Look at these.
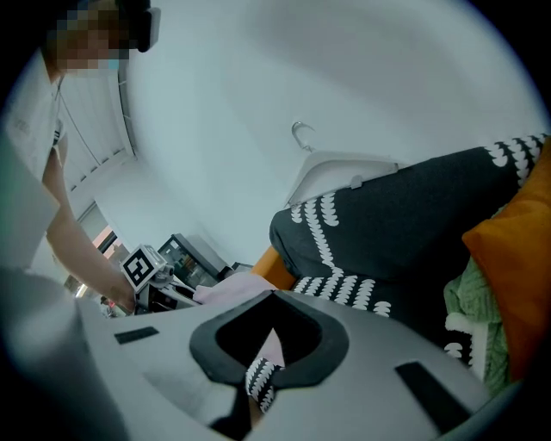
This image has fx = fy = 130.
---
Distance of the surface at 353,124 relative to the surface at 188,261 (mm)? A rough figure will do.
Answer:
Approximately 1807mm
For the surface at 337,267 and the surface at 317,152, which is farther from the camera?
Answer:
The surface at 337,267
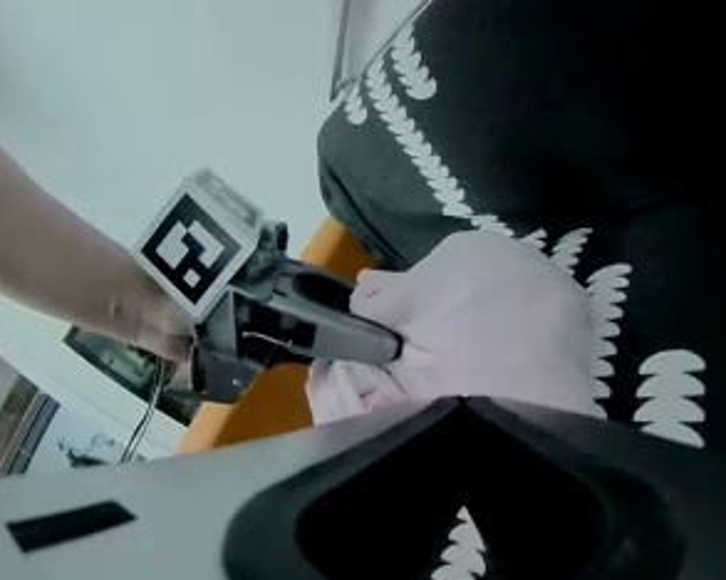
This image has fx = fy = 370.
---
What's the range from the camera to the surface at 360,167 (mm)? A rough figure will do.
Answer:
Approximately 545mm
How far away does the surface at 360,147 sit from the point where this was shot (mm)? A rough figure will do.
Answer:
Approximately 522mm
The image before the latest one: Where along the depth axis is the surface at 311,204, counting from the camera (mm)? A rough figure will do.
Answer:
Approximately 429mm
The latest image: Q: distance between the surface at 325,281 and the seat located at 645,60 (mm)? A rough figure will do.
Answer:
Approximately 334mm
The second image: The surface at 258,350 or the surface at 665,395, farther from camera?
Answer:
The surface at 258,350
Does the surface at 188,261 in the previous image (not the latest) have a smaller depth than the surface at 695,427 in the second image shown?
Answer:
Nope
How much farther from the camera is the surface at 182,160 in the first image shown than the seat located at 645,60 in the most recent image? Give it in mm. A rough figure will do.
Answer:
607mm
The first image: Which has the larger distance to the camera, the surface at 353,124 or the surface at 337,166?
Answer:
The surface at 337,166
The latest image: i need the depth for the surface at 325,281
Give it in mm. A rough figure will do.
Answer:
Approximately 335mm
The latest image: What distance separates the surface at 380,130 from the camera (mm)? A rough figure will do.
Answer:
Approximately 474mm
